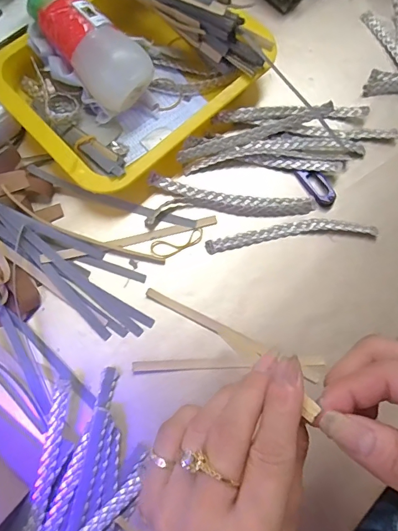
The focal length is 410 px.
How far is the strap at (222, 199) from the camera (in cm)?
41.3
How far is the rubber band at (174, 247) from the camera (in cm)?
40.6
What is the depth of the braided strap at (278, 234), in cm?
40.7
